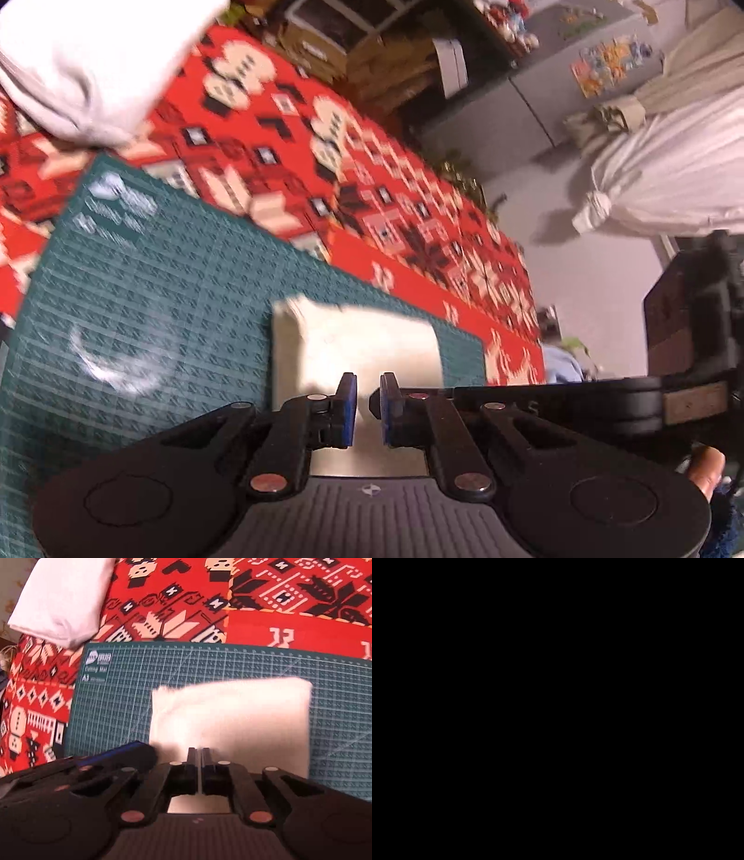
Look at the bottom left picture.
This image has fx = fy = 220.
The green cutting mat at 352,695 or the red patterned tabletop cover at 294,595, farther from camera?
The red patterned tabletop cover, it's more distant.
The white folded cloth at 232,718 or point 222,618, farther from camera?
Point 222,618, it's more distant.
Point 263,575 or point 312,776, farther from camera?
Point 263,575, it's more distant.
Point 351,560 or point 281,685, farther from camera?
Point 351,560, it's more distant.
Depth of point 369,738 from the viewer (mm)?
Close to 168mm.
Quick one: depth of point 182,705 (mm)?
Around 188mm.
